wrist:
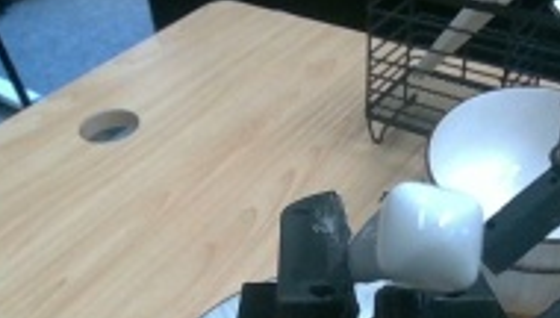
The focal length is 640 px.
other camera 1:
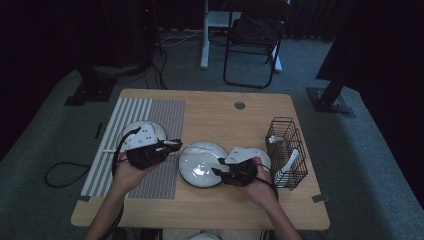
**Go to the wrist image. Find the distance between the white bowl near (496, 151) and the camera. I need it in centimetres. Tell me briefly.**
The white bowl near (496, 151) sits about 35.7 centimeters away.

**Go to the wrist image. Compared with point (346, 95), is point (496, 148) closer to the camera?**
Yes.

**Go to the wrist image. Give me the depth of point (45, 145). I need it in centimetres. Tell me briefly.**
I'd estimate 52.3 centimeters.

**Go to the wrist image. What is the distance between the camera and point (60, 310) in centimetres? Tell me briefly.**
That's 38.0 centimeters.

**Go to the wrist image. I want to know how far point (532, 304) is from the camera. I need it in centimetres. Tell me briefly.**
I'd estimate 31.8 centimeters.

